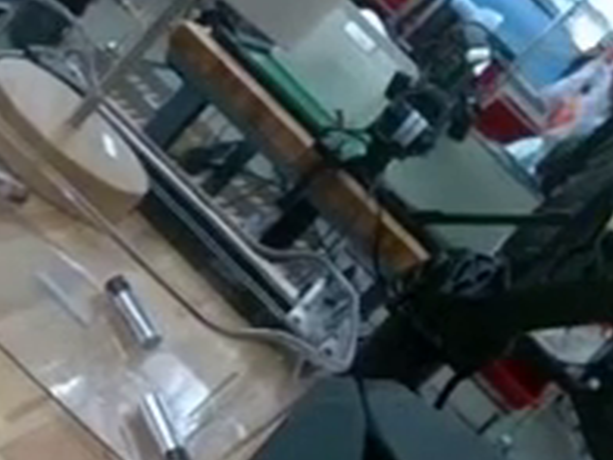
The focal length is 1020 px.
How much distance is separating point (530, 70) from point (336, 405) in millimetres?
4872

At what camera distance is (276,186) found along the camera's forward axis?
2.08m

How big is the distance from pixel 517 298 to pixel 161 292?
9.57 inches

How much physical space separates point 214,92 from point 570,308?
1.42 meters

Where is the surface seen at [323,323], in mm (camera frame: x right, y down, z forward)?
(13, 78, 839)

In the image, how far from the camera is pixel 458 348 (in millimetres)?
772

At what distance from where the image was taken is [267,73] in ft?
6.65

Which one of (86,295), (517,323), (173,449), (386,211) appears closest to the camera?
(173,449)

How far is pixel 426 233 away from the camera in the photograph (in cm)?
204.7

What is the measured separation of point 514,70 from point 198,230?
4.19 meters

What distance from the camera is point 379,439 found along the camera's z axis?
0.09 meters

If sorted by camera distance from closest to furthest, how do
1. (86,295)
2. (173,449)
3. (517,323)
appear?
(173,449), (86,295), (517,323)

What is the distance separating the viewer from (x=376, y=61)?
2.04 metres

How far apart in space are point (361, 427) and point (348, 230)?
1.84 metres

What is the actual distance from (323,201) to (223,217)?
1.06 meters

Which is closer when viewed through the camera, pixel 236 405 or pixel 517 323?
pixel 236 405

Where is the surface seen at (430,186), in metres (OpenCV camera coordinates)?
(0.253, -0.089, 2.109)

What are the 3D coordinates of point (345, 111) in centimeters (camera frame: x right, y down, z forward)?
(7.6, -23.8, 205.3)

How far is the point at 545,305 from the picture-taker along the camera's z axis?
0.68 metres

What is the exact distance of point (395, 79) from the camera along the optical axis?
190.0cm

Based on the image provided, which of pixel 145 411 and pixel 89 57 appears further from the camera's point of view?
pixel 89 57

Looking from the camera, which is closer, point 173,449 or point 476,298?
point 173,449

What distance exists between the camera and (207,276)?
783 millimetres
